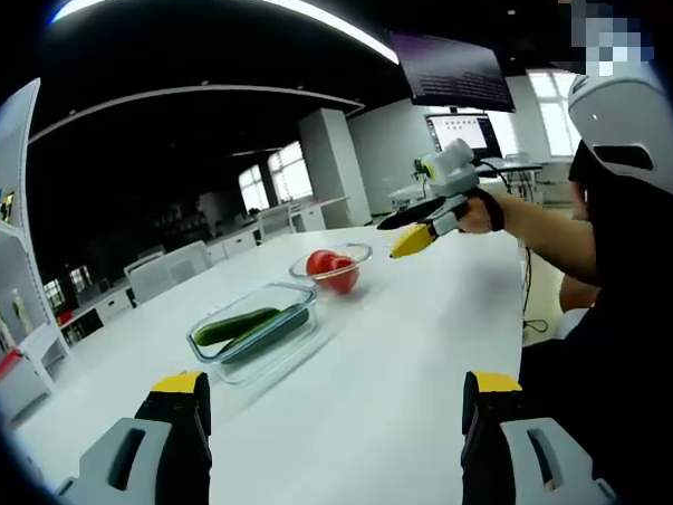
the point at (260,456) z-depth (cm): 15
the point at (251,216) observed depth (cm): 429
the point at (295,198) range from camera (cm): 526
